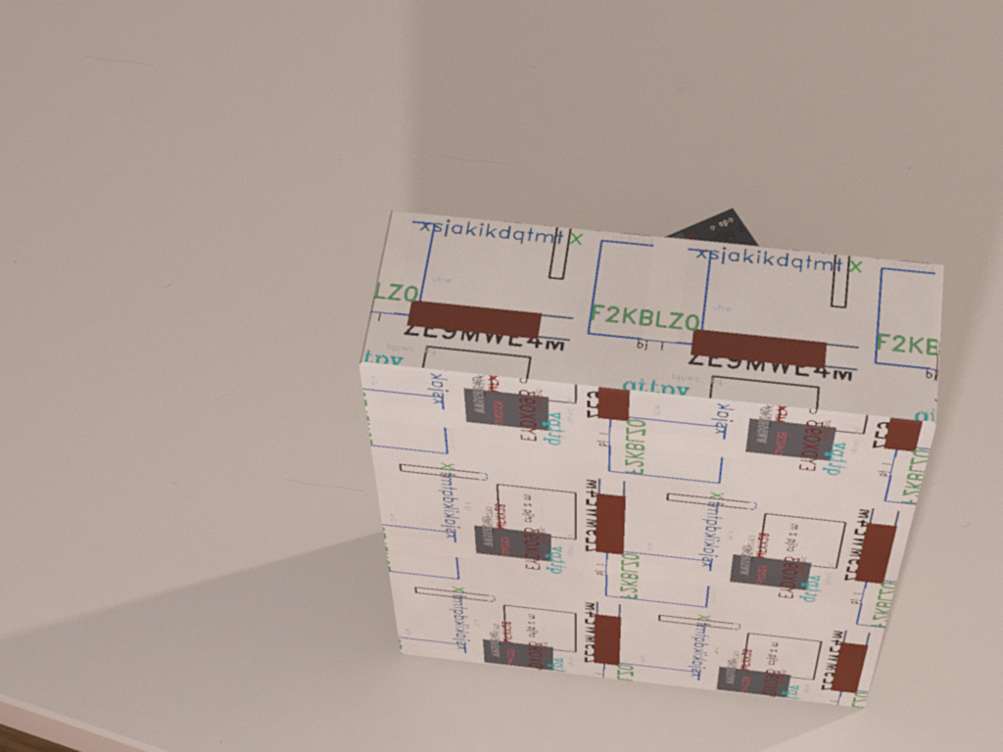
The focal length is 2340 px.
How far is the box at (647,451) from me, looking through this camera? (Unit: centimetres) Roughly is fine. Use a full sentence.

The depth of the box at (647,451) is 75 cm.

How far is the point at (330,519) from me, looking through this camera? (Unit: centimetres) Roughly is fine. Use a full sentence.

The depth of the point at (330,519) is 94 cm.

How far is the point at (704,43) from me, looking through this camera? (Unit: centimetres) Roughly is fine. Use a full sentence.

The depth of the point at (704,43) is 107 cm.

